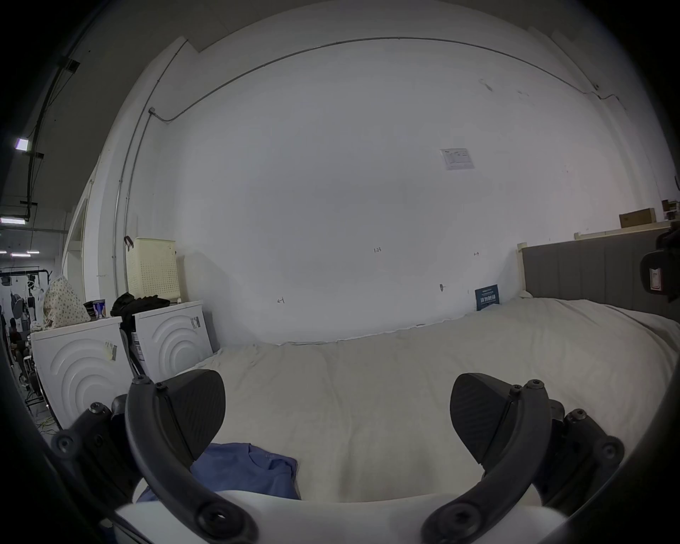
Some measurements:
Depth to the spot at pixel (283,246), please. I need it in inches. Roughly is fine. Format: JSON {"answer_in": 48}
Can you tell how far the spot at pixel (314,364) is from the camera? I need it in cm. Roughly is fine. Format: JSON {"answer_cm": 76}
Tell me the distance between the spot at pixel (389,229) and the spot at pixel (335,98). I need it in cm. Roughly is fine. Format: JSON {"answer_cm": 110}
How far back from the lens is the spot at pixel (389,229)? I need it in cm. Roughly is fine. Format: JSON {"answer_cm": 113}
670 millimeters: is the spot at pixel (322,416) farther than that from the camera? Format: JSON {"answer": false}
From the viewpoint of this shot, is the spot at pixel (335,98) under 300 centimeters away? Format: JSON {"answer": true}
